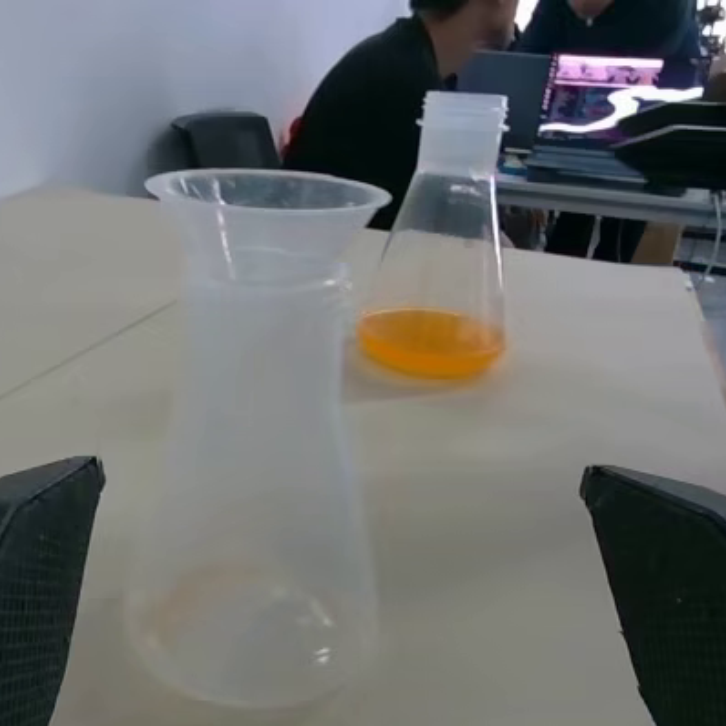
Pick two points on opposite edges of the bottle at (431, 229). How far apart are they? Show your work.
Physical size ≈ 15.2 cm
Endpoints: (430, 376), (432, 93)
Size in pixels = √((432 − 430)² + (376 − 93)²) = 283 px
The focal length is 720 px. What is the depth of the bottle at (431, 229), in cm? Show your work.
Distance from the camera = focal length × physical size / size in pixels = 720 × 15.2 / 283 = 38.7 cm
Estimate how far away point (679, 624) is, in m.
0.077
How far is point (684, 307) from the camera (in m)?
0.617
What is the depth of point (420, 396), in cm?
41.5
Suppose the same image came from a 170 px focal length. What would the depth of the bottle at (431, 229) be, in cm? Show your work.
Distance from the camera = focal length × physical size / size in pixels = 170 × 15.2 / 283 = 9.1 cm
